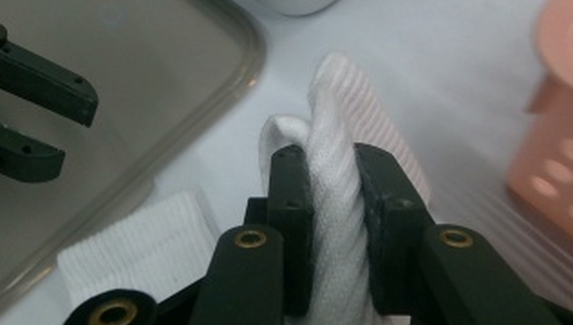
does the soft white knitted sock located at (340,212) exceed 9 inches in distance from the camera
No.

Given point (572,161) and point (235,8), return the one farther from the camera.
point (235,8)

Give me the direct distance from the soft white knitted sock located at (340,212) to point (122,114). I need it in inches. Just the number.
6.7

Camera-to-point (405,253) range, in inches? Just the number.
3.0

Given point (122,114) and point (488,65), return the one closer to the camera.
point (488,65)

